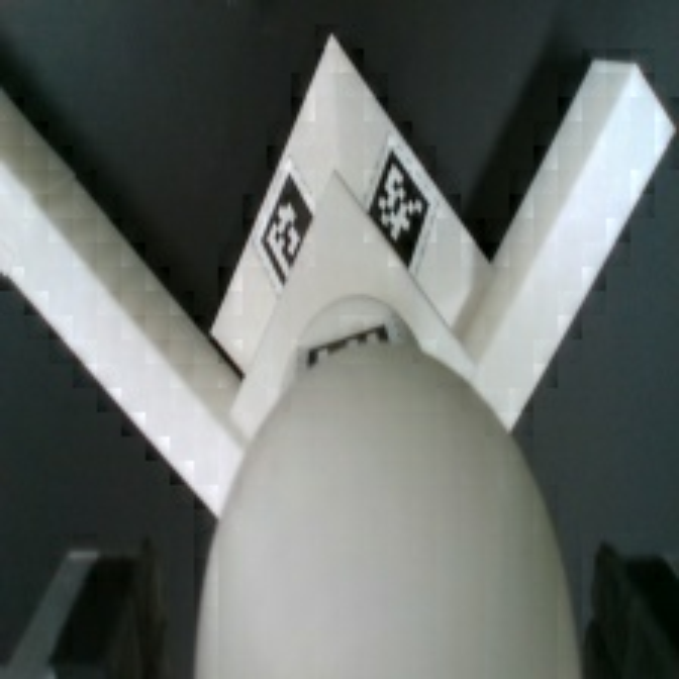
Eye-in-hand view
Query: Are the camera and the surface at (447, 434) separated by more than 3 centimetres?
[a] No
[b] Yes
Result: [b] Yes
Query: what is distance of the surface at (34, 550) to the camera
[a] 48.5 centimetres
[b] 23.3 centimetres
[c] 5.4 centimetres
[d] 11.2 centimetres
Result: [b] 23.3 centimetres
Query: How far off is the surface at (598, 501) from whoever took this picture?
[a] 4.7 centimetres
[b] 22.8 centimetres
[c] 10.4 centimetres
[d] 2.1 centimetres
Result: [b] 22.8 centimetres
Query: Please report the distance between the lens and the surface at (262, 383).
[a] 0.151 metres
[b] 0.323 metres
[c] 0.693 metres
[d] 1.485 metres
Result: [a] 0.151 metres
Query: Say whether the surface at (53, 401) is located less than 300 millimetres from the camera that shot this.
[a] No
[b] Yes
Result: [b] Yes
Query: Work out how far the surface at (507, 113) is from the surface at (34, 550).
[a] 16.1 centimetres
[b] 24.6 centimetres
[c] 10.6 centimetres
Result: [b] 24.6 centimetres
